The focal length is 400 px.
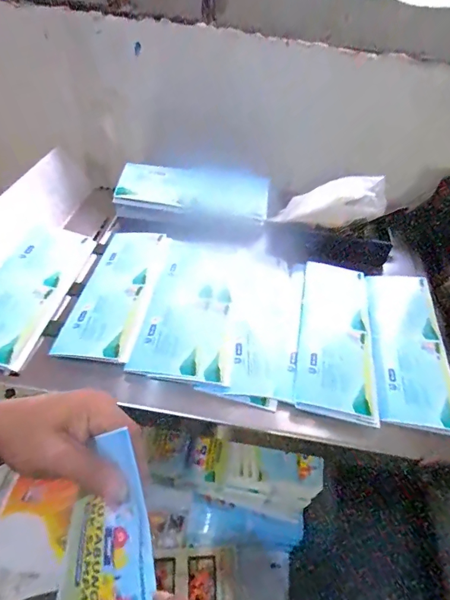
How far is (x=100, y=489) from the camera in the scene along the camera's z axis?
280 mm

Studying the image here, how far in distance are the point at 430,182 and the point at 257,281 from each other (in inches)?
23.66

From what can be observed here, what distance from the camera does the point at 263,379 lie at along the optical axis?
573mm

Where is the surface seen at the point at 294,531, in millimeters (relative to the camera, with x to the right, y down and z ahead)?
(189, 628, 1094)

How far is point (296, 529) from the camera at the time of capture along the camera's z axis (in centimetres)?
109.2

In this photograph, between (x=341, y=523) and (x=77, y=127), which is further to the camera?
(x=77, y=127)

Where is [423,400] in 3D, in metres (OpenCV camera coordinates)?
(0.278, 0.140, 0.565)

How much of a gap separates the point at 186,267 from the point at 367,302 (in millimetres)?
325

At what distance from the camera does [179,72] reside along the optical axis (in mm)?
970

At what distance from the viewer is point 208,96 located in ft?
3.37

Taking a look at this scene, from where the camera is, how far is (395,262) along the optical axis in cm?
82.3

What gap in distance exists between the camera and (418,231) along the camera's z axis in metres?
0.84

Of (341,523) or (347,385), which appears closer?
(347,385)

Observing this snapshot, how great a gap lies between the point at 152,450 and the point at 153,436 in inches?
1.64

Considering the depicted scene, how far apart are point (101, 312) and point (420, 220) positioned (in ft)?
2.16

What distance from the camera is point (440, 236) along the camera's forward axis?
821 mm

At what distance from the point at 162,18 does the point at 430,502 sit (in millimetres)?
1189

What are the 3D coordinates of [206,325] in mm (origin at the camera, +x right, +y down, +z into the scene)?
(-28, 39, 621)

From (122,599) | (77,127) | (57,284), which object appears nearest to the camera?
(122,599)

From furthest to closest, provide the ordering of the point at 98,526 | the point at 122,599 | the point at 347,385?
1. the point at 347,385
2. the point at 98,526
3. the point at 122,599

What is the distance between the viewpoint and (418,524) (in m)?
0.86

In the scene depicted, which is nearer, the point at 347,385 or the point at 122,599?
the point at 122,599

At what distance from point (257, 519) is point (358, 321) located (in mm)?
737
